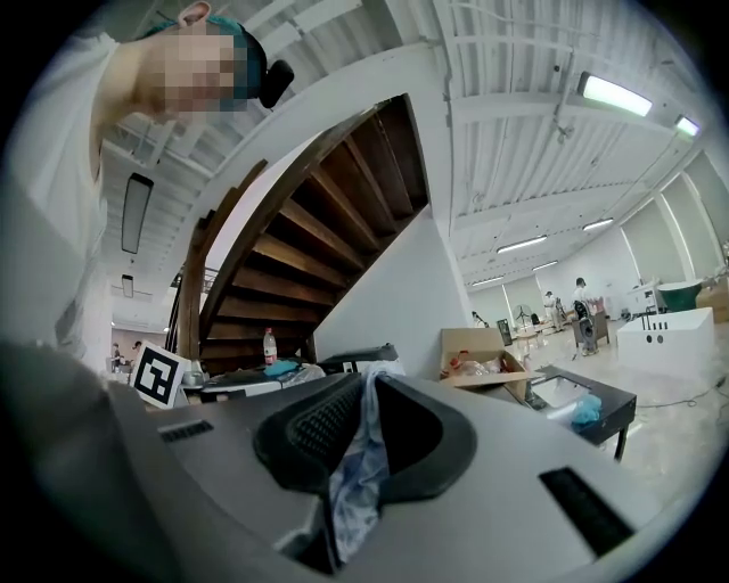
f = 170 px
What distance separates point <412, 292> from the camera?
1.75 m
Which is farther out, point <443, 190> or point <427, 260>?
Point <427, 260>
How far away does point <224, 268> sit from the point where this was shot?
0.90 m
